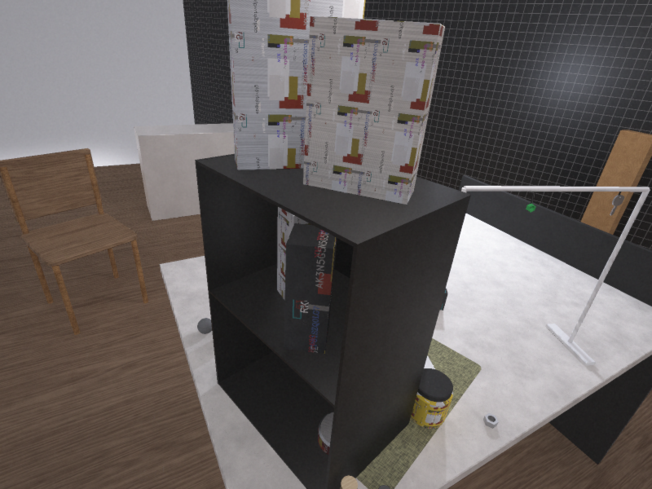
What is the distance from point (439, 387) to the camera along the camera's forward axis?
792 millimetres

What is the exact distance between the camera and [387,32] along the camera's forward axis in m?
0.432

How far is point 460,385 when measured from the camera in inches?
36.42

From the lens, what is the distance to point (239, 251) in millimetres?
763

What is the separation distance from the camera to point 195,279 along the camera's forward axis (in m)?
1.245

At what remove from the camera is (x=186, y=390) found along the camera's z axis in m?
1.732

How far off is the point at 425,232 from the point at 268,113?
0.293m

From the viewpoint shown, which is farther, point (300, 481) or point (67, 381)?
point (67, 381)

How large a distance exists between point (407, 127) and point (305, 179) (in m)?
0.164

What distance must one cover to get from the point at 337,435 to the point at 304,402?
0.292m

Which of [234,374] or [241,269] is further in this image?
[234,374]

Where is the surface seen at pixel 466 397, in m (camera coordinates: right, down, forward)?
(0.338, 0.367, 0.896)

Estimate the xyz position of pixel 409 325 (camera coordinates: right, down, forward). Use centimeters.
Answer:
(13.4, 13.0, 59.9)

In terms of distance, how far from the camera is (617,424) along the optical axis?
57.34 inches

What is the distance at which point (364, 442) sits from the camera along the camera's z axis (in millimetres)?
668

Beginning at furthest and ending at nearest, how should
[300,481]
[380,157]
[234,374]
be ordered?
[234,374], [300,481], [380,157]

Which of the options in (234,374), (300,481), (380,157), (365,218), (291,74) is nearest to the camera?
(365,218)

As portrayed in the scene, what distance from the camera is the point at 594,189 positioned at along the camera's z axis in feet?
2.708

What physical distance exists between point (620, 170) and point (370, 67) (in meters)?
2.583

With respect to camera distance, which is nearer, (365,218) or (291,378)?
(365,218)

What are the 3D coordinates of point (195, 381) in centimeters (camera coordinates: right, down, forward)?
(-30.9, 32.5, 88.3)

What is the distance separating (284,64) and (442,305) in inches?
35.11

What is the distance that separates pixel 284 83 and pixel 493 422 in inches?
31.93
